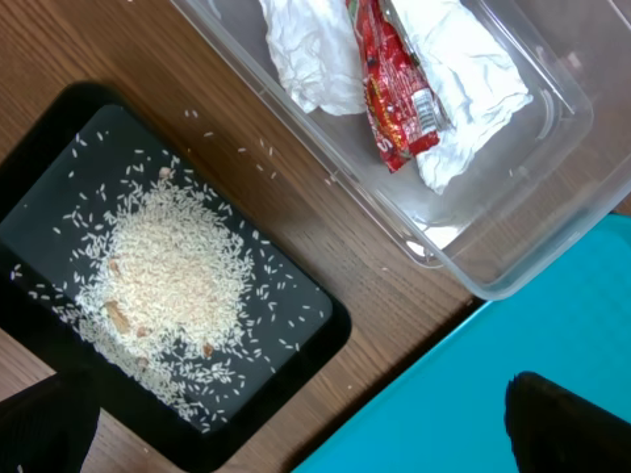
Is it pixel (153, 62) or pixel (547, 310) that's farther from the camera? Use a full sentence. Of pixel (153, 62) and pixel (547, 310), the one farther from the camera is pixel (547, 310).
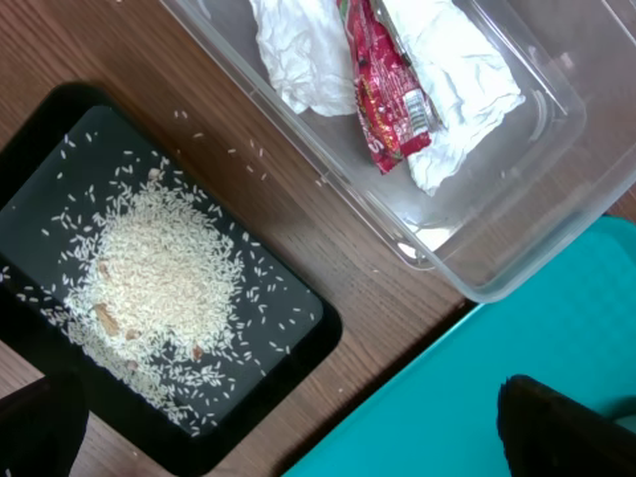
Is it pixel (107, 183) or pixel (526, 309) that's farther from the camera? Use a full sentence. Of pixel (107, 183) and pixel (526, 309), the one farther from the camera is pixel (526, 309).
